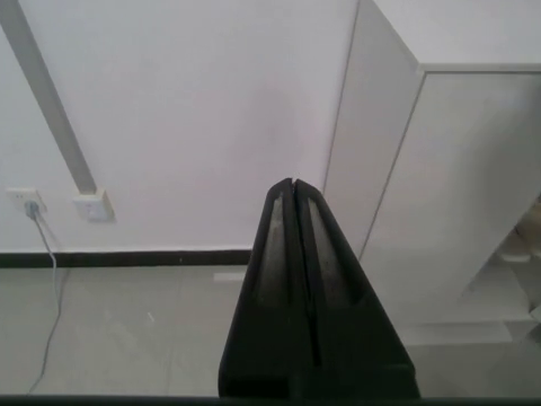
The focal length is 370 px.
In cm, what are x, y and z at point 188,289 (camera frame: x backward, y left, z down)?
(-109.1, 25.1, 26.1)

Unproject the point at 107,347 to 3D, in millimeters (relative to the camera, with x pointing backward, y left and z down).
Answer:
(-966, 445, 393)

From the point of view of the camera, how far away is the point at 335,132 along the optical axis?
0.825 metres

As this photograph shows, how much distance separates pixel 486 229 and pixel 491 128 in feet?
0.787

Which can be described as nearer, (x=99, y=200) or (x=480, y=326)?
(x=99, y=200)

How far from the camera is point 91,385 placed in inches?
35.62

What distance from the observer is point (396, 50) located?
49.0 cm

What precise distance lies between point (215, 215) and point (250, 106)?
0.351m

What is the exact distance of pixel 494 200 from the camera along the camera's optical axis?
60.5cm

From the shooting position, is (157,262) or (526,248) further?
(157,262)

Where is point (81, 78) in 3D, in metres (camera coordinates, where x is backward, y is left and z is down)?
(-0.708, 0.374, -0.246)

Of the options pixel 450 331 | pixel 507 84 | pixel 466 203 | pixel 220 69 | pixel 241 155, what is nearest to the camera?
pixel 507 84

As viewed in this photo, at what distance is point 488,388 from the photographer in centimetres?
98.5

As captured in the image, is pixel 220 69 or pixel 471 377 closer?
pixel 220 69

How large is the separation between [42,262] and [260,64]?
88.6cm

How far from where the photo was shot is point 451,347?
1.047m

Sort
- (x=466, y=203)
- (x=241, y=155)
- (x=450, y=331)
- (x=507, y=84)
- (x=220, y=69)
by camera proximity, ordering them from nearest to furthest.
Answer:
(x=507, y=84) → (x=466, y=203) → (x=220, y=69) → (x=241, y=155) → (x=450, y=331)

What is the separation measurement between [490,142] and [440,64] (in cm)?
16.4

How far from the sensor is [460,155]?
1.725 ft

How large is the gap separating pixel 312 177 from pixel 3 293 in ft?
3.133

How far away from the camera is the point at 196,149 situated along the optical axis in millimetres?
846

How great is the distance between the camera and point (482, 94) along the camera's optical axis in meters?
0.458

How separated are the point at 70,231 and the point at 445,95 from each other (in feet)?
3.228
